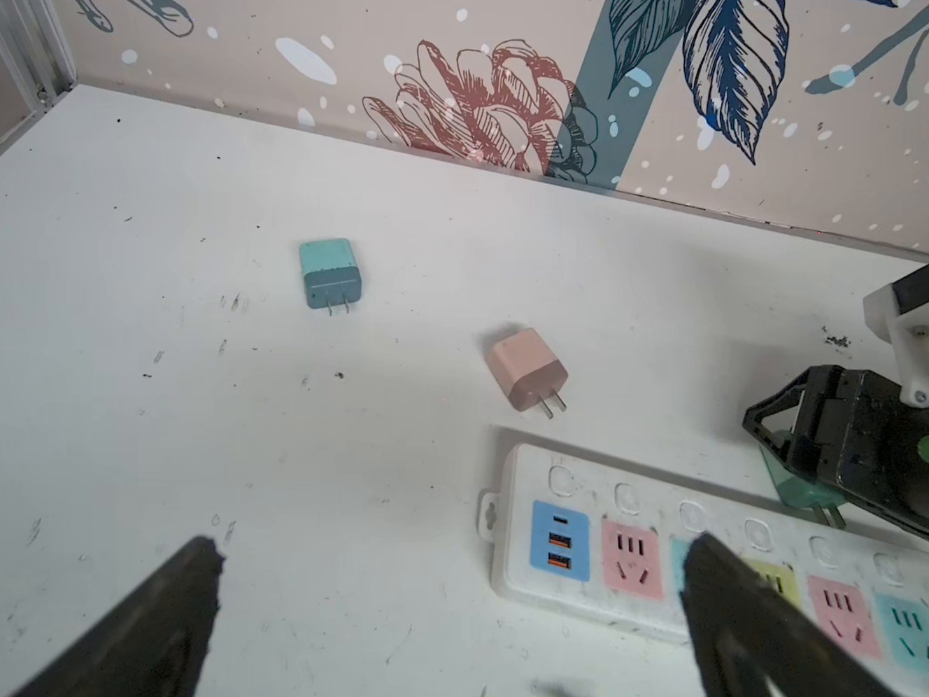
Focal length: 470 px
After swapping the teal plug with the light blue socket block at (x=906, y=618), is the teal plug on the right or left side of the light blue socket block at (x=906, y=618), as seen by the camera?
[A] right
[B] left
[A]
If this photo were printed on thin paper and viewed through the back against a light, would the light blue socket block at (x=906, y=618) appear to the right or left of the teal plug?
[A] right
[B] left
[B]
